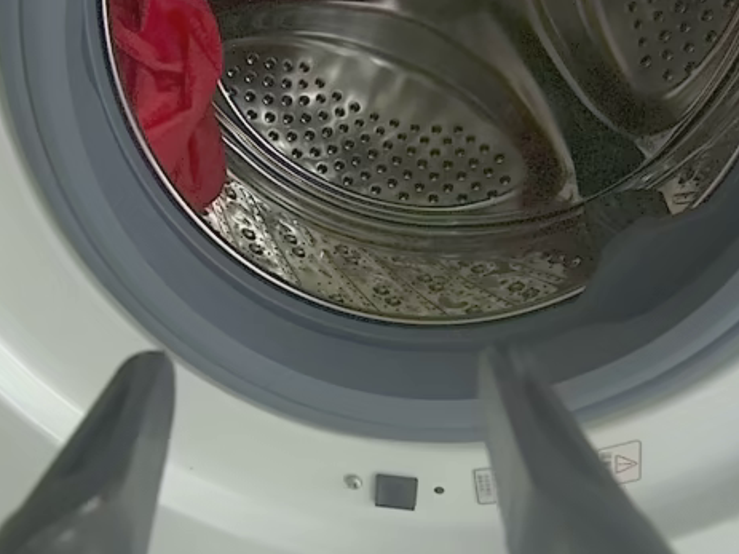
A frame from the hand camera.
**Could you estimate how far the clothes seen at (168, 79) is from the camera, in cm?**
47.4 cm

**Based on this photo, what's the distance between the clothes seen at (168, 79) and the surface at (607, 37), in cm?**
35.7 cm

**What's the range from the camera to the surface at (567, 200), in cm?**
73.7 cm

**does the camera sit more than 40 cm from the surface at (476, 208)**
yes

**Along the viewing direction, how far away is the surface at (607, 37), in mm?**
642 mm

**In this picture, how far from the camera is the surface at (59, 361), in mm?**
397 mm

